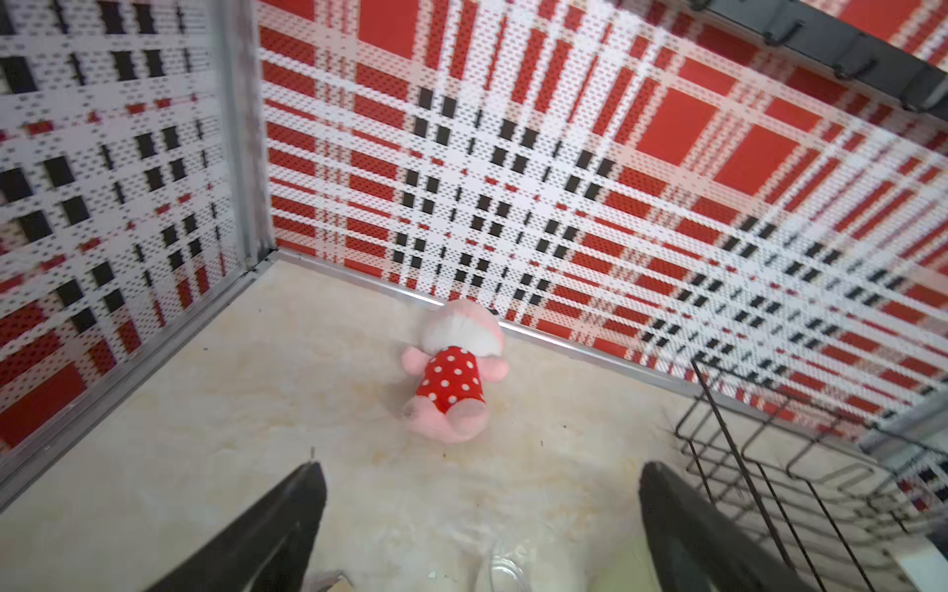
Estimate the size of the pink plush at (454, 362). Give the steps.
Actual size: about 16.2 cm
Opposite edges: (425, 436), (478, 305)
Size in pixels = sqrt((478 - 425)^2 + (436 - 305)^2) = 141 px
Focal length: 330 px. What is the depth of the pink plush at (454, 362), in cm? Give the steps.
Distance from the camera = focal length * actual size / size in pixels = 330 * 16.2 / 141 = 37.9 cm
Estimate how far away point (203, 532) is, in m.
0.269
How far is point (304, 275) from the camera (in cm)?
51.0
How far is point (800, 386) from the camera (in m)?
0.628
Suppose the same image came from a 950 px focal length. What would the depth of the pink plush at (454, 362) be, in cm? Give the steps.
Distance from the camera = focal length * actual size / size in pixels = 950 * 16.2 / 141 = 109.1 cm
